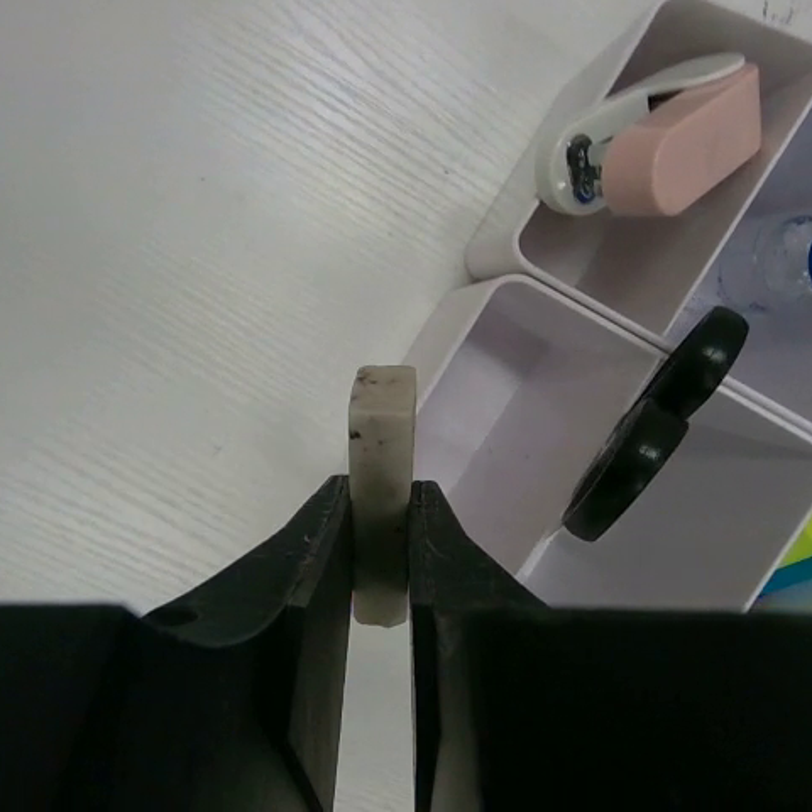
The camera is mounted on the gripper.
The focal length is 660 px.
- Estimate the physical length of the small beige eraser at (383, 393) from the picture. No need to be exact. Say it as you would aloud.
- two inches
- Which object lies further away from the lens, the white divided box at (533, 367) or the small beige eraser at (383, 393)?
- the white divided box
- Could you tell me whether the small beige eraser at (383, 393) would fit into a gap 1 inch wide? Write 1 for yes and 0 for no.
- 1
